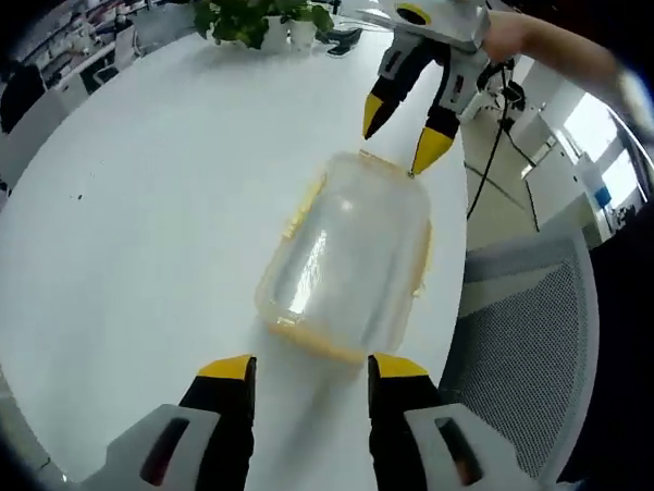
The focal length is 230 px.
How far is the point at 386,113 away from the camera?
0.207 m

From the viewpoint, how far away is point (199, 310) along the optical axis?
19.8 centimetres

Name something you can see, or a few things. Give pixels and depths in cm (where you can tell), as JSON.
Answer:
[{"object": "potted plant", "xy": [254, 13]}, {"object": "white round table", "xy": [145, 204], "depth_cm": 23.5}, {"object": "clear plastic food container", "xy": [346, 258]}, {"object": "white tabletop", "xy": [145, 225], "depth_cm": 22.2}]

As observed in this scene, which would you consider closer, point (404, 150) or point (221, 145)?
point (221, 145)

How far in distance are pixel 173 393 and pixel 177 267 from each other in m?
0.136

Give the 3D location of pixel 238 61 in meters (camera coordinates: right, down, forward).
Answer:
(-0.237, -0.504, 0.446)

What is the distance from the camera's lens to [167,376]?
16.1 centimetres

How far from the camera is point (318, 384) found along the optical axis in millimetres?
188

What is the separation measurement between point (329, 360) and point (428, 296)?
13.4cm

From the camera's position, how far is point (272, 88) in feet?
1.254

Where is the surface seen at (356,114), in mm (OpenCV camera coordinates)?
(54, -240, 375)

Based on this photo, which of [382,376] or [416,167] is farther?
[416,167]

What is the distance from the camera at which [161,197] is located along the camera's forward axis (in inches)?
9.53

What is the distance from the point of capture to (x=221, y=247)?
22.9 centimetres

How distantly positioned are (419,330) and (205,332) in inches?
8.76

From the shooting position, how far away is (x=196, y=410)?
0.054 m

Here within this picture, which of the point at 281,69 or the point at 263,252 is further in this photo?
the point at 281,69

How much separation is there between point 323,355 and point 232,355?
0.087 metres
